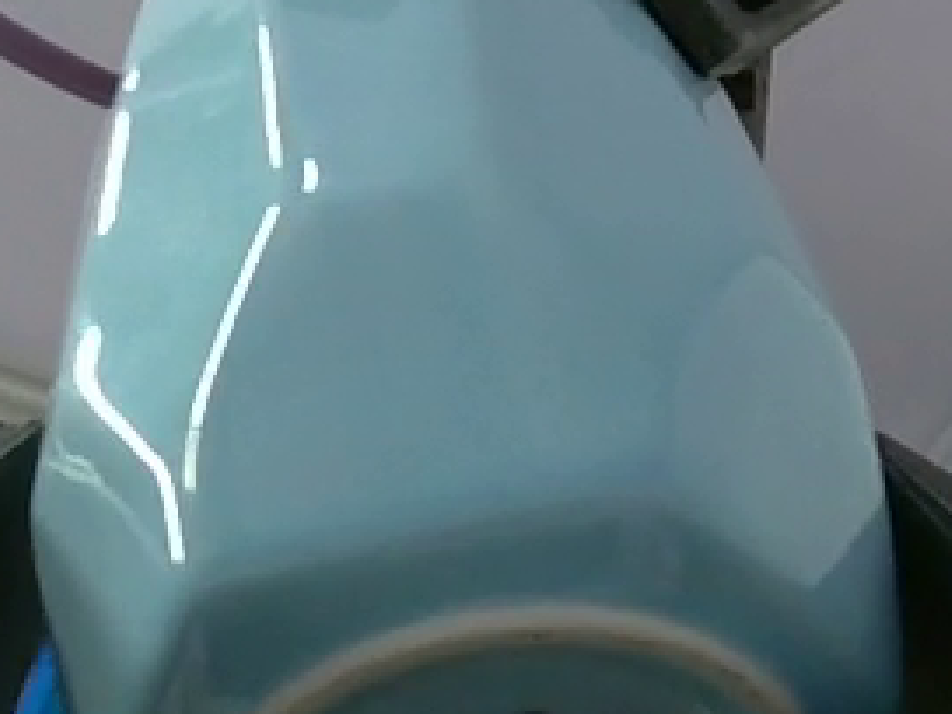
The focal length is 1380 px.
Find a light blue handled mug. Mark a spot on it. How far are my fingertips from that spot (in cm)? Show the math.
Where the fingertips would meet: at (437, 455), depth: about 14.9 cm
Light blue handled mug: at (463, 509), depth: about 8.7 cm
Ahead = object depth - fingertip depth = 8.7 - 14.9 = -6.2 cm
Right of the fingertips: about 0.4 cm
Down from the fingertips: about -0.4 cm
Straight-line distance = sqrt(ahead^2 + right^2 + down^2) = sqrt((-6.2)^2 + 0.4^2 + (-0.4)^2) = 6.2 cm
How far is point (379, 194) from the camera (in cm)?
10.5
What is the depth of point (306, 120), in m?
0.12
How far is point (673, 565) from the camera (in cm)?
8.8
